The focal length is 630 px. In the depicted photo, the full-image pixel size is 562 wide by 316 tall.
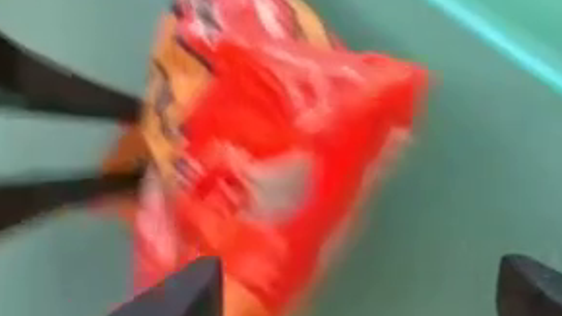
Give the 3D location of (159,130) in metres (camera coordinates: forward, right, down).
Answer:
(0.201, -0.037, -0.008)

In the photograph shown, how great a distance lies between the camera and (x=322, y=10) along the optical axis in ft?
0.731

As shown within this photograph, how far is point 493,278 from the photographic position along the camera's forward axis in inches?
6.43

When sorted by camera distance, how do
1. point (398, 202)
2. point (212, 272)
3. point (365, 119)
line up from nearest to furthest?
point (212, 272), point (365, 119), point (398, 202)

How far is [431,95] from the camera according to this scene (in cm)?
18.7

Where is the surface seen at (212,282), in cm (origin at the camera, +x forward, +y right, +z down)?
(9.5, -1.0, 1.9)

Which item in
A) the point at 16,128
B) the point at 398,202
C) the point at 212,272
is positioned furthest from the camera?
the point at 16,128

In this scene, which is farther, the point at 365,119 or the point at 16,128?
the point at 16,128

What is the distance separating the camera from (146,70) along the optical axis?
28.6 centimetres

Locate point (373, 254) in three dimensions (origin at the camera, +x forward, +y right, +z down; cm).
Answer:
(18.9, 2.8, 2.9)

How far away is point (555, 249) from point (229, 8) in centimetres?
11.2

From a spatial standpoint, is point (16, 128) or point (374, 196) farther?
point (16, 128)

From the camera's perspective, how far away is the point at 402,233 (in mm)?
184

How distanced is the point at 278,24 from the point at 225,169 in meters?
0.043

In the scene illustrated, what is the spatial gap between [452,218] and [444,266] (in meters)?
0.014

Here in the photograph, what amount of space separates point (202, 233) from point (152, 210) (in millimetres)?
28

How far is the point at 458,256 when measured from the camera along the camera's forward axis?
0.171m

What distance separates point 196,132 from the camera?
186 mm

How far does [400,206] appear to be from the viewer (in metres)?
0.186

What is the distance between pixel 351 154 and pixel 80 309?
18.0 centimetres

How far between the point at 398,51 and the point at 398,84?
1.95 inches

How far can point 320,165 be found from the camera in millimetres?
156

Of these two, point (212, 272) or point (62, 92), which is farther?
point (62, 92)
